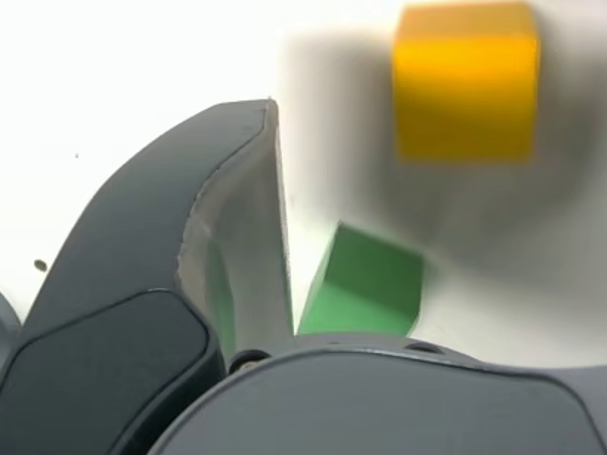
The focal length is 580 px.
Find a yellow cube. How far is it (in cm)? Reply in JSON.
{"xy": [464, 58], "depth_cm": 16.6}
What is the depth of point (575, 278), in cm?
23.8
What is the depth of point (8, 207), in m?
0.309
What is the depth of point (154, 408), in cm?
6.3
